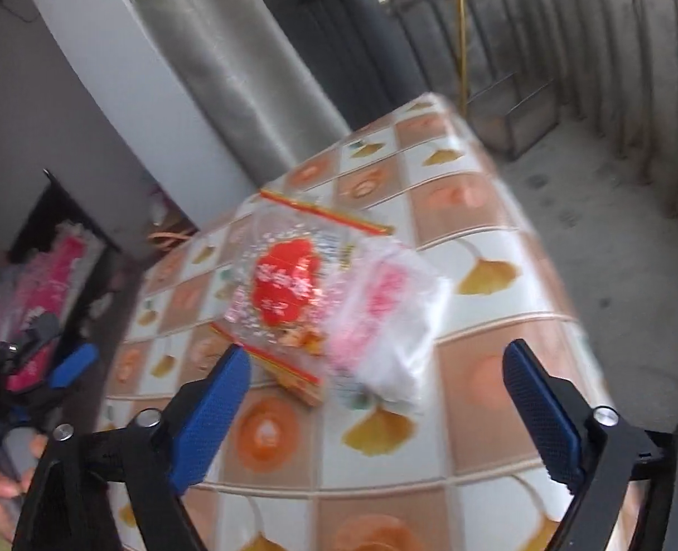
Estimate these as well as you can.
Query: Could you check which is nearer to the camera, point (410, 446) or point (495, 91)? Reply in plain English.
Result: It's point (410, 446).
Query: Could you check which is nearer to the camera, point (215, 100) or point (132, 181)? Reply in plain English.
Result: It's point (215, 100).
Query: Could you check which is nearer to the camera, point (485, 130) or point (430, 365)? Reply in plain English.
Result: It's point (430, 365).
Query: I'm wondering how far point (430, 365) is from point (534, 69). Use cm. No need to be exact. Reply in plain English.
Result: My estimate is 153 cm.
Query: What depth does the camera see point (534, 69) at? Use cm. No need to be exact. Reply in plain English.
Result: 112 cm, roughly.
